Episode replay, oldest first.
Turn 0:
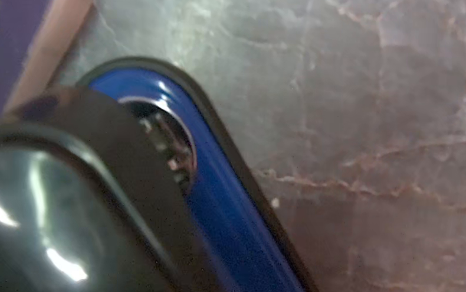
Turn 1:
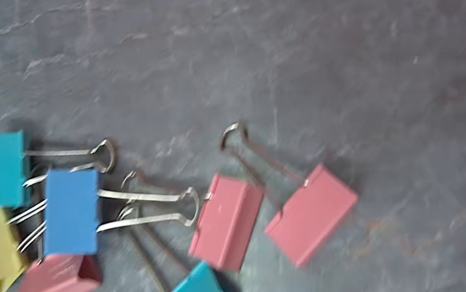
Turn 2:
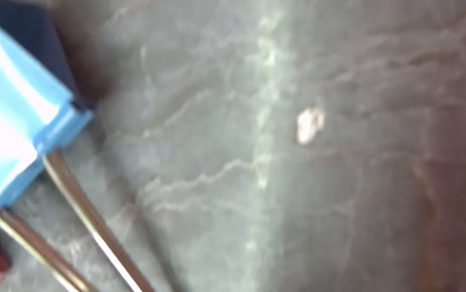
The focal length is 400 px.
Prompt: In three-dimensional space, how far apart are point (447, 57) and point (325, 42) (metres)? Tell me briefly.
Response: Straight line: 0.024 meters.

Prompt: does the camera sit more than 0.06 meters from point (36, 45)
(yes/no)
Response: Yes.

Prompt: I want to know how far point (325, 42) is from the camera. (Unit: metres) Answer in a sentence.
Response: Its depth is about 0.085 meters.

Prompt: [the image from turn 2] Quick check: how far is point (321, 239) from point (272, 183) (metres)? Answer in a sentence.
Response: That's roughly 0.016 meters.

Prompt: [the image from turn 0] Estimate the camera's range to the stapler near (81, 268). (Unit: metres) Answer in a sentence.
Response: I'd estimate 0.053 meters.

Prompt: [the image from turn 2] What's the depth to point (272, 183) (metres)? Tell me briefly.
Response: 0.090 meters from the camera.

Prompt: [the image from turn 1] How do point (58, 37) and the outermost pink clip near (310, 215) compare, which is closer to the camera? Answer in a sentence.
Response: The outermost pink clip near (310, 215) is nearer.

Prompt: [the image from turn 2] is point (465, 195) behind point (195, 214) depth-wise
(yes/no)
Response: No.

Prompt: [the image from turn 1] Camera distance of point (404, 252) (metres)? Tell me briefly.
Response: Looks like 0.225 meters.

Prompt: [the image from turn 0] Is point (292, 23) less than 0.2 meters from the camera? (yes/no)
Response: Yes.

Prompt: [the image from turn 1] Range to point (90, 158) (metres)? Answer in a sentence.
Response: I'd estimate 0.305 meters.

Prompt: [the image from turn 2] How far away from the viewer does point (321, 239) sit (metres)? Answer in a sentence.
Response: The camera is 0.088 meters from point (321, 239).

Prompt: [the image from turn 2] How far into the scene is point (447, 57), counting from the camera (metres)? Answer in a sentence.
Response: Point (447, 57) sits about 0.077 meters away.

